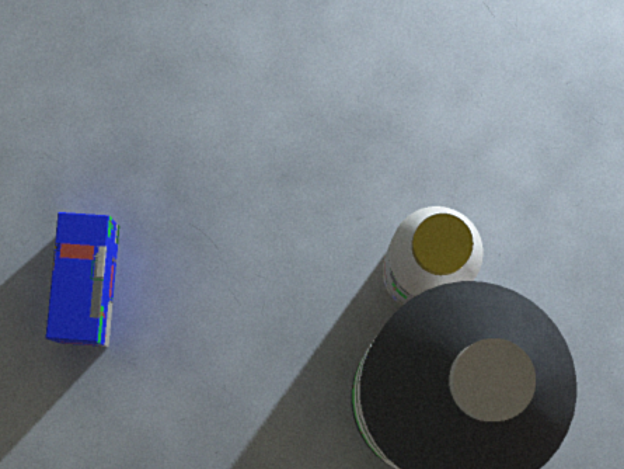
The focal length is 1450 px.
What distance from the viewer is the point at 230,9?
86.7 cm

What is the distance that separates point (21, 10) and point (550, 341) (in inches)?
16.75

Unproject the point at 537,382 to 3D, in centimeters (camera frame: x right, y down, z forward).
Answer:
(8.7, 5.7, 56.3)

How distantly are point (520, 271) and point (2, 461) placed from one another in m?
0.318

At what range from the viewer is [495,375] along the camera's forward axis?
1.733 feet

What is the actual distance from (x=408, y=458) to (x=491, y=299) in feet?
0.240

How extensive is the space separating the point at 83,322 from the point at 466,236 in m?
0.221

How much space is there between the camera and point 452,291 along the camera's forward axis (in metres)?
0.603

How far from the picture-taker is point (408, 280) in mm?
750

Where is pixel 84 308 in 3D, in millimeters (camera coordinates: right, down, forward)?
(-125, 41, 798)

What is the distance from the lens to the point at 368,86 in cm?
86.1

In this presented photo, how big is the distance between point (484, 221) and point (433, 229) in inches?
5.36

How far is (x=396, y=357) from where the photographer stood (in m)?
0.589

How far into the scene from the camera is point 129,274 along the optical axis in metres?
0.846

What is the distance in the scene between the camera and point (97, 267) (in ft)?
2.628

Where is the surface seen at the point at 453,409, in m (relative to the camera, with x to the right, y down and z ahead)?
(0.054, 0.066, 0.553)

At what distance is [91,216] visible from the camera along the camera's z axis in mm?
805
